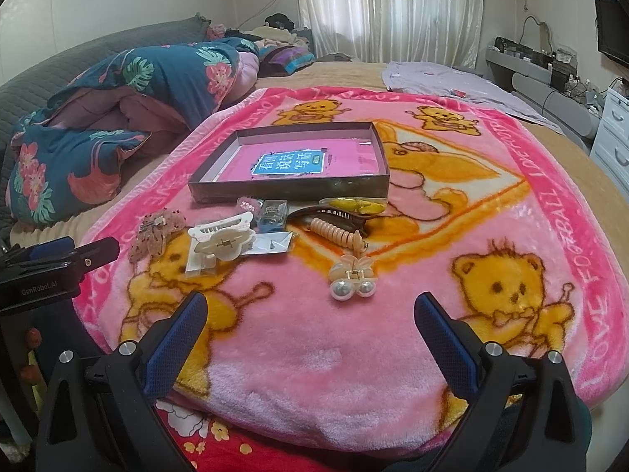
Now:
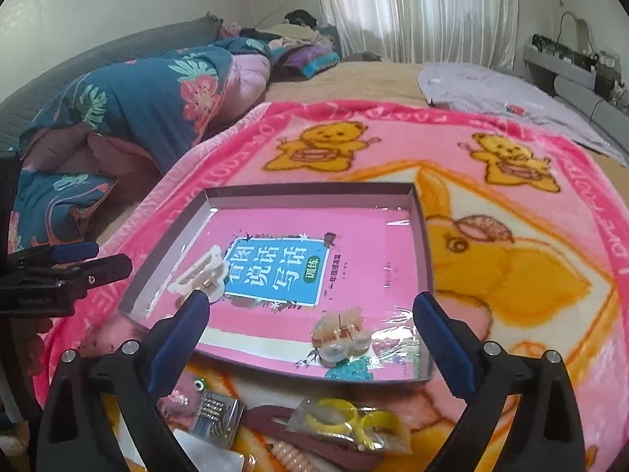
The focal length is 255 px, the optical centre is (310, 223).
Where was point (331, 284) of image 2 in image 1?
[328, 164]
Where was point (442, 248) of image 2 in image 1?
[391, 153]
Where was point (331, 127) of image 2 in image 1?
[315, 103]
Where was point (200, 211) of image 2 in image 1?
[233, 144]
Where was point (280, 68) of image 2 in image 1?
[266, 65]
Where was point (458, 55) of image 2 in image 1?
[423, 55]
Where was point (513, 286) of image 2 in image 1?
[437, 167]
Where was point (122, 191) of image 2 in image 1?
[147, 147]
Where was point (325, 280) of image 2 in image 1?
[325, 163]
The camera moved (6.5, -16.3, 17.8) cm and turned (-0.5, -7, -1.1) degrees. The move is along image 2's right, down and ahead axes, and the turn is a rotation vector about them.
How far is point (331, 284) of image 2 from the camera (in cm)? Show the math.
Same point in image 1: (328, 164)
Lens distortion: small
With the camera's turn undone = (328, 164) rotated by (0.5, 7, 1.1) degrees = (361, 161)
Shift in y = 161 − 284 = -123 px
Pixels from centre = 161 − 223 = -62 px
Depth = (focal length × move down − pixels from centre × move ahead) / shift = (255 × (-16.3) − (-62) × 17.8) / (-123) = (-4156.5 − (-1103.6)) / (-123) = -3052.9 / (-123) = 24.8 cm
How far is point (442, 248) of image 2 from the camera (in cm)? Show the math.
Same point in image 1: (391, 153)
Lens distortion: too large to triangulate
Depth by eye ≈ 25.7 cm
